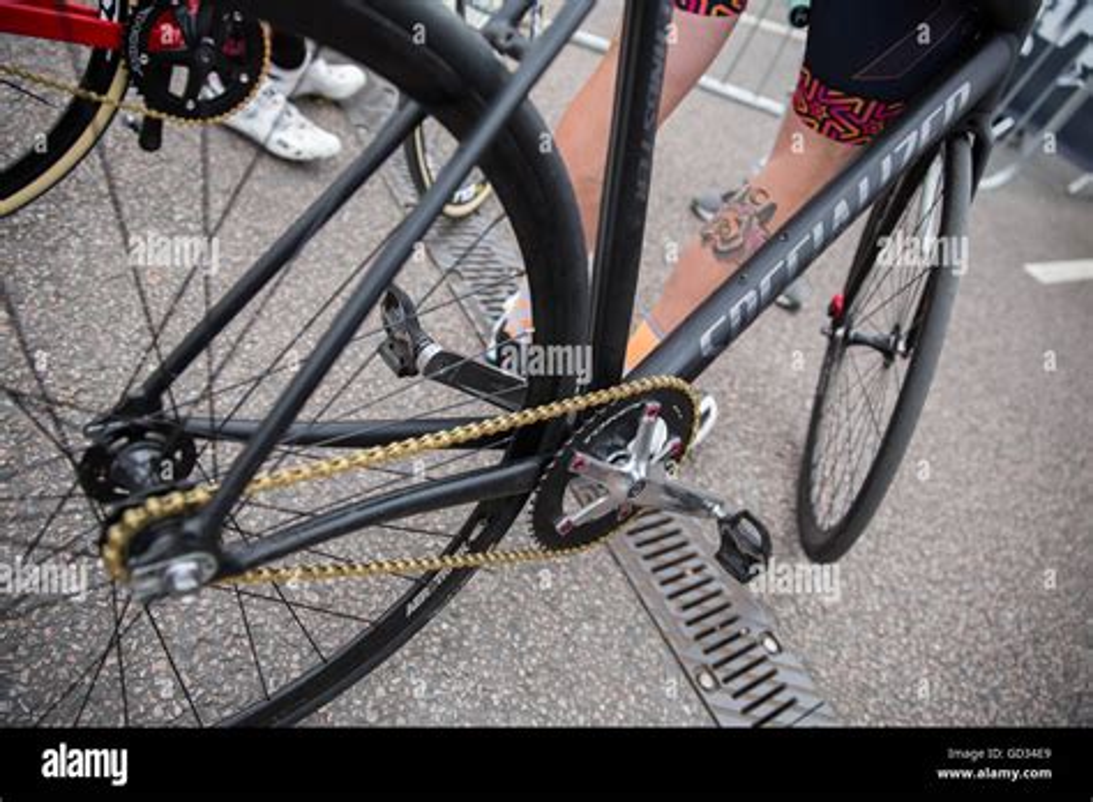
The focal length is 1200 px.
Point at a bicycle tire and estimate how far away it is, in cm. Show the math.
Pixel: (916, 367)
Edge pixels: (824, 561), (958, 137)
Size in the image = √((958 - 824)² + (561 - 137)²) = 445 px
Real size ≈ 56.6 cm
Depth = focal length · real size / size in the image = 1200 · 56.6 / 445 = 152.6 cm
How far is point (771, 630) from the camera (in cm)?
169.9
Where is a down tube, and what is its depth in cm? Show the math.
Pixel: (826, 217)
Edge pixels: (632, 374), (1015, 42)
Size in the image = √((1015 - 632)² + (374 - 42)²) = 507 px
Real size ≈ 57.4 cm
Depth = focal length · real size / size in the image = 1200 · 57.4 / 507 = 135.9 cm
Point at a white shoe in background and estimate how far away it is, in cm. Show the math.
Pixel: (282, 127)
Edge pixels: (243, 109), (335, 155)
Size in the image = √((335 - 243)² + (155 - 109)²) = 103 px
Real size ≈ 18.1 cm
Depth = focal length · real size / size in the image = 1200 · 18.1 / 103 = 210.9 cm
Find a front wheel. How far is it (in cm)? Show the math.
Pixel: (882, 349)
Edge pixels: (817, 561), (951, 141)
Size in the image = √((951 - 817)² + (561 - 141)²) = 441 px
Real size ≈ 63.4 cm
Depth = focal length · real size / size in the image = 1200 · 63.4 / 441 = 172.5 cm
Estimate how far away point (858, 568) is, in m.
1.861
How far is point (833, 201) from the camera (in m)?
1.355
